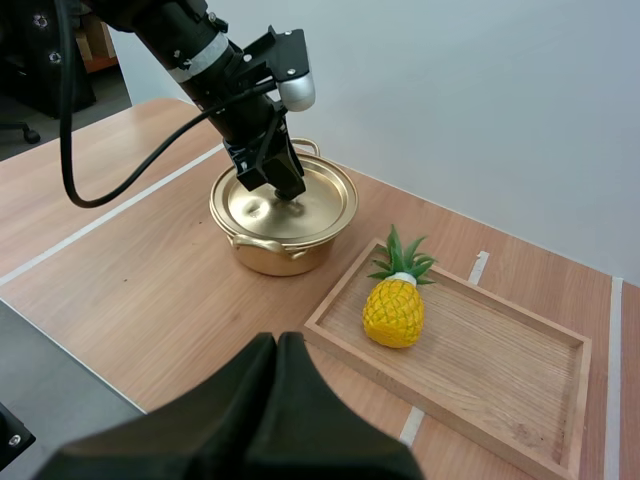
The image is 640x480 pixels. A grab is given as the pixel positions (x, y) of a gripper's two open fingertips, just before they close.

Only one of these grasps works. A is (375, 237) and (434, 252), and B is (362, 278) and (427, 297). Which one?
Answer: B

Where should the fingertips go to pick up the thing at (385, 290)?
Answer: [[360, 294], [438, 288]]

